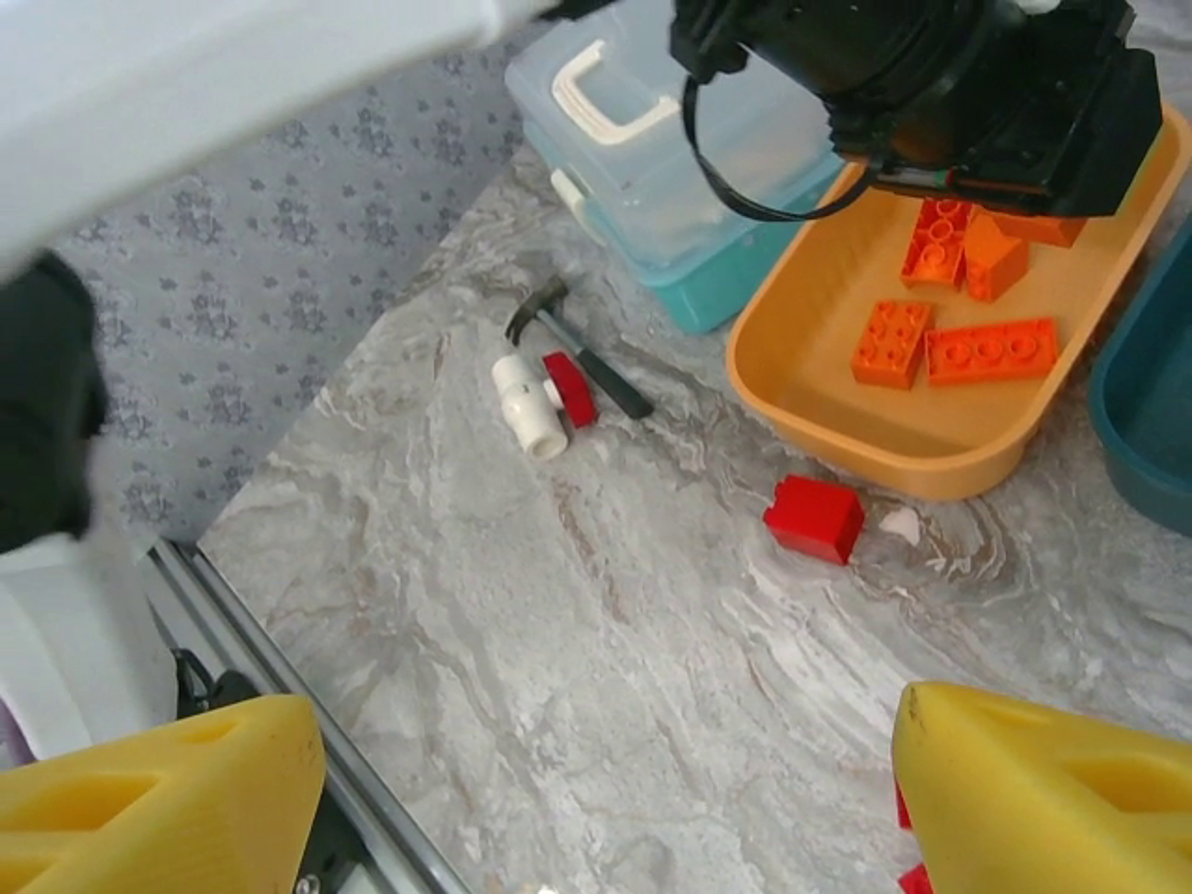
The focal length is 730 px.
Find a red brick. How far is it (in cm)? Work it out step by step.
Location: (814, 516)
Edges: (773, 502), (859, 532)
Size in pixels = √((859 - 773)² + (532 - 502)²) = 91 px
True size ≈ 4.7 cm
Depth = focal length × true size / size in pixels = 730 × 4.7 / 91 = 37.7 cm
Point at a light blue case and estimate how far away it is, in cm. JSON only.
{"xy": [652, 168], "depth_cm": 42.0}
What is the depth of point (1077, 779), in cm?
6.6
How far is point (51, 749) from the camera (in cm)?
33.8
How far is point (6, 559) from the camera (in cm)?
25.0
